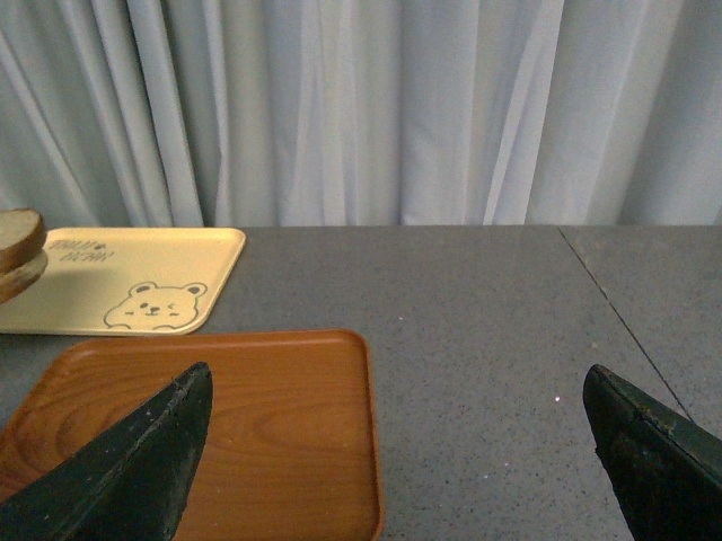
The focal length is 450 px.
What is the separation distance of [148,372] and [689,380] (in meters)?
0.52

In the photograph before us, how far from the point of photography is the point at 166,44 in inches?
21.59

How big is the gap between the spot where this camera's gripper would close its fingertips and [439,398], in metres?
0.33

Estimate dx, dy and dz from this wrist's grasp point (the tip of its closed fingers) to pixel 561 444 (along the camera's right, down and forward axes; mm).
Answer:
(156, 116, 266)

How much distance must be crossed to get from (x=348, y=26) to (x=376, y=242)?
10.99 inches

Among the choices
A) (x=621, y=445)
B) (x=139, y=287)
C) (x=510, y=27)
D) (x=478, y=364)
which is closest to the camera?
(x=621, y=445)

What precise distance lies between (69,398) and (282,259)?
0.29m

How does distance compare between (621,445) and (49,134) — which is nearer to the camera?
(621,445)

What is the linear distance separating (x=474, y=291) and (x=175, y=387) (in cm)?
49.0

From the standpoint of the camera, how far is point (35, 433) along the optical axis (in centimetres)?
38.0

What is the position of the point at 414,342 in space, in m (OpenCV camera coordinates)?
(0.055, 0.069, 0.470)

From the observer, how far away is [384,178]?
0.67m

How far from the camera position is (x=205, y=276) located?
0.58 metres

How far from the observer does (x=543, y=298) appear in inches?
20.93

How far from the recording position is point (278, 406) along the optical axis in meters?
0.40

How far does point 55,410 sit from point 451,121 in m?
0.53

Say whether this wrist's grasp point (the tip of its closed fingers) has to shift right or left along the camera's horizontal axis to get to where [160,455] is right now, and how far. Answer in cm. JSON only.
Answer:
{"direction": "left", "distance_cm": 4.3}

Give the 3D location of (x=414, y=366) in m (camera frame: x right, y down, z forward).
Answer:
(0.052, 0.089, 0.440)

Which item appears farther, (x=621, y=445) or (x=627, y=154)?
(x=627, y=154)

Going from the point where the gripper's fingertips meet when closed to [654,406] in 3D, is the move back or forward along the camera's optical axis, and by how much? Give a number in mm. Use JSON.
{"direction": "back", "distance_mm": 18}

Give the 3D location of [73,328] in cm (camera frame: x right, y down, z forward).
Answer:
(-31.7, 5.8, 49.2)

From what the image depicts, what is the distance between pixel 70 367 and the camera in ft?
1.46

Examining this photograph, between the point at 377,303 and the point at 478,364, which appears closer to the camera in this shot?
the point at 478,364

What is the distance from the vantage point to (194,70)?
58.0 cm

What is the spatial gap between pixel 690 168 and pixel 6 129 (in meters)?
0.96

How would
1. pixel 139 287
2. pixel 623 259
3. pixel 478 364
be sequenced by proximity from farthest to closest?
pixel 623 259 → pixel 139 287 → pixel 478 364

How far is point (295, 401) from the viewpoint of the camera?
403 mm
